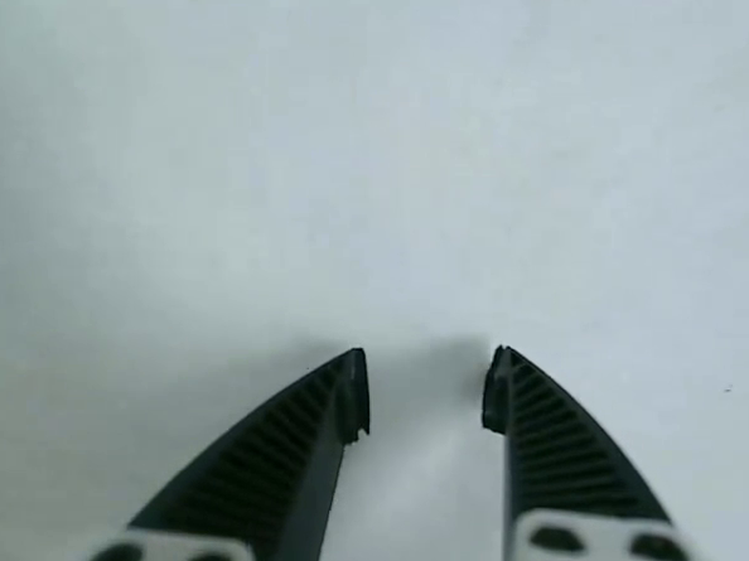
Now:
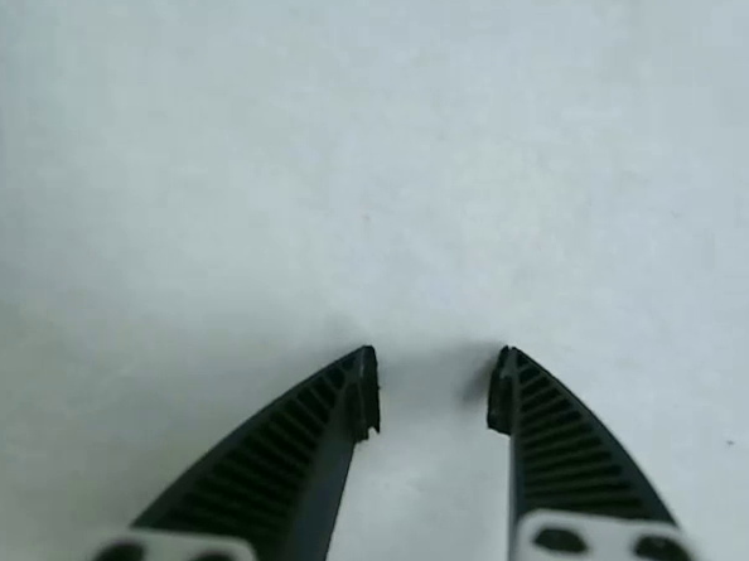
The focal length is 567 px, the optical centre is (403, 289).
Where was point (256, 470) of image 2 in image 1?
on the gripper
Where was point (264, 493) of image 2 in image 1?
on the gripper
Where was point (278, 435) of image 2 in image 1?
on the gripper
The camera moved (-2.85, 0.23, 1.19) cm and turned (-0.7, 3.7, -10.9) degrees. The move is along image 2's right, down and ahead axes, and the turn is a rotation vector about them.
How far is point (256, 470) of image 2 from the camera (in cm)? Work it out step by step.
Match in image 1: it moves with the camera, so can't triangulate
Estimated depth ~ 9.3 cm
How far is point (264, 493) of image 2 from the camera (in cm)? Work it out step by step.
Match in image 1: it moves with the camera, so can't triangulate
Estimated depth ~ 8.9 cm
